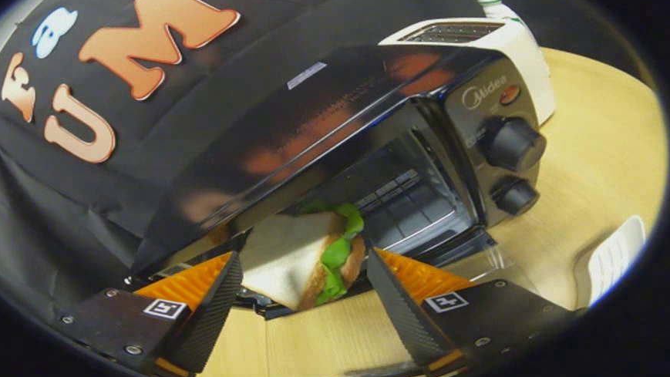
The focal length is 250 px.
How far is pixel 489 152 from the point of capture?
11.7 cm

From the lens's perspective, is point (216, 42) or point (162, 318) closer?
point (162, 318)

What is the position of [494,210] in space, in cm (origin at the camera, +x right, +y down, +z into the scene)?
(11.9, 2.1, 16.0)

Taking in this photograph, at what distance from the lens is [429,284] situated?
0.343 feet

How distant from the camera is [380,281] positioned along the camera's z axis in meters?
0.126

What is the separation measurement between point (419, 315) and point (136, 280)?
0.265 m

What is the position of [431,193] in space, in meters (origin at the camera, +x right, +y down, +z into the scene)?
(0.087, 0.007, 0.217)

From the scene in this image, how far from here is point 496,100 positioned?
3.86 inches

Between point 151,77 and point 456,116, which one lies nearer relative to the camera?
point 456,116

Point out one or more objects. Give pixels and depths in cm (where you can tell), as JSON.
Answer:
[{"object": "black toaster oven", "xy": [387, 135], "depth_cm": 11.5}, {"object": "pale wood-grain tabletop", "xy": [595, 135]}, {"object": "white pop-up toaster", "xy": [479, 38]}]

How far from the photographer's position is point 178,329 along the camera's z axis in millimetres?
62

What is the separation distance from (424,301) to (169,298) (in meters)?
0.106

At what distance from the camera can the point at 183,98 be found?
1.467 feet

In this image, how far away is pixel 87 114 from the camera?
15.29 inches

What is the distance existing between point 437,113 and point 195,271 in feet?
0.481

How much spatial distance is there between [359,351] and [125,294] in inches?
8.57

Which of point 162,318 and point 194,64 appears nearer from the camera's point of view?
point 162,318

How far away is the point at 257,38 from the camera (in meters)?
0.403
